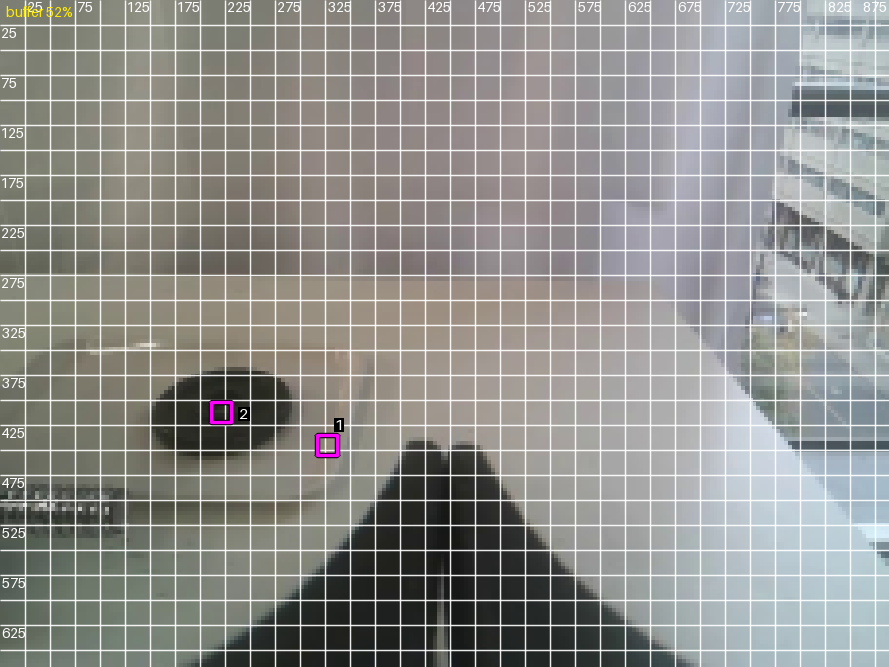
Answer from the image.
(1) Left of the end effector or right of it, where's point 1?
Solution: left
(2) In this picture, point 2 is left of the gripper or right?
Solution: left
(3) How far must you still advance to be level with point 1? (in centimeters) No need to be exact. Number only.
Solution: 31
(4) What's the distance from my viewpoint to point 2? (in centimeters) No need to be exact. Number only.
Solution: 48
